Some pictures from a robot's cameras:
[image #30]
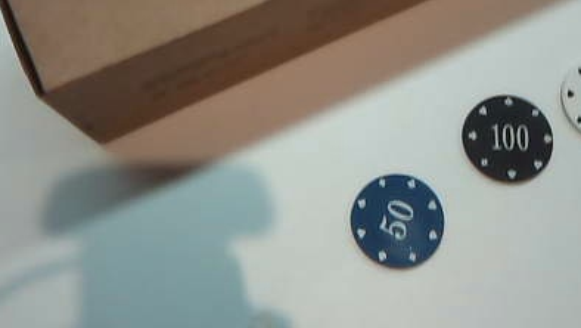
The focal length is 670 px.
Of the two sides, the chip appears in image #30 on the right.
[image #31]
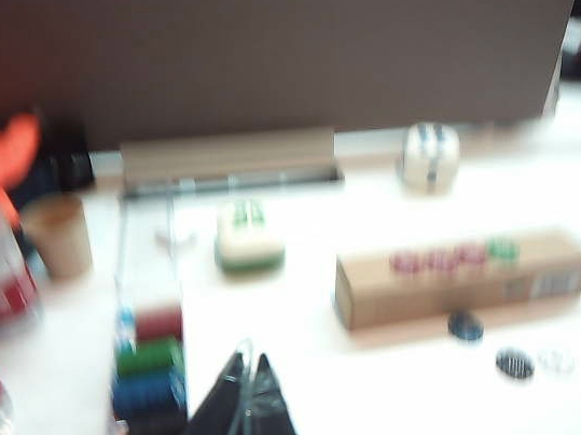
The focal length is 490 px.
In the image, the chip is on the right.
